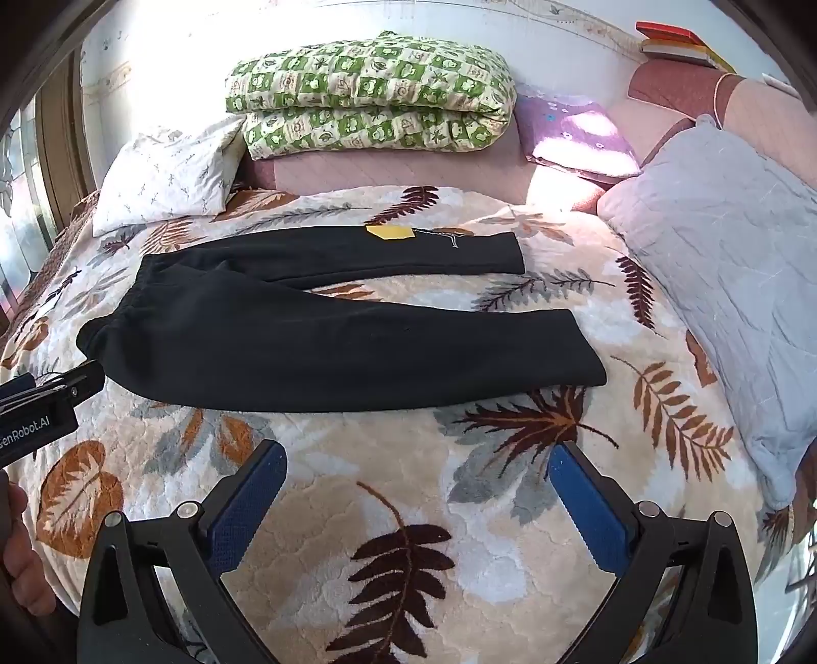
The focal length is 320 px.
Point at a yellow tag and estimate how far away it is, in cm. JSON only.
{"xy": [384, 231], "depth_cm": 40.0}
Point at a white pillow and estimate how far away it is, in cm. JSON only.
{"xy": [179, 183], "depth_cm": 39.1}
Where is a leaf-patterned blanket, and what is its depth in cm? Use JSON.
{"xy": [412, 533], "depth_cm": 16.5}
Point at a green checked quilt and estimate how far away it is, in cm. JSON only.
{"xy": [389, 91], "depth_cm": 34.1}
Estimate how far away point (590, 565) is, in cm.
14.5
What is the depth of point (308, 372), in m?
0.23
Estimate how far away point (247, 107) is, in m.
0.34
